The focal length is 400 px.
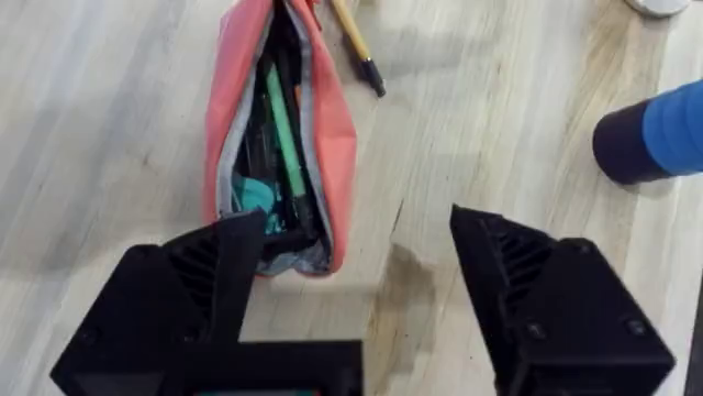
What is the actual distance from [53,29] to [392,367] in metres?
0.388

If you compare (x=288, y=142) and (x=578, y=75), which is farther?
(x=578, y=75)

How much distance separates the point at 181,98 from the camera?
330mm

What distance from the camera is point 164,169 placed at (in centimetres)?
32.2

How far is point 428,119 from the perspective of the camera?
36.7 centimetres

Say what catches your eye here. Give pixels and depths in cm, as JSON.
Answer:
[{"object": "green pen", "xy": [283, 130], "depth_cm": 30.5}, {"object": "open bag", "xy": [237, 105], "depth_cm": 26.1}]

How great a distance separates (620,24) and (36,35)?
539mm

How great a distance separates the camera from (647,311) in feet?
1.263

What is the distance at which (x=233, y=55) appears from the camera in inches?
10.46

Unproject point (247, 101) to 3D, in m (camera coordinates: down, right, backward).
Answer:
(-0.060, -0.072, -0.266)

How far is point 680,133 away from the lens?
0.312 metres

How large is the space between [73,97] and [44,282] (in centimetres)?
14.3

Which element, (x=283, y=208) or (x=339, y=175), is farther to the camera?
(x=283, y=208)

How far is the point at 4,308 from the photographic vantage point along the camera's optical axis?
29.1 centimetres

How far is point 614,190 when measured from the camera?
0.393 m

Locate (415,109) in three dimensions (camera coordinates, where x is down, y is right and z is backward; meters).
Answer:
(-0.075, 0.054, -0.366)

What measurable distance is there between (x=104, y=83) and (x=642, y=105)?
1.492ft

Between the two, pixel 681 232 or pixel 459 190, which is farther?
pixel 681 232
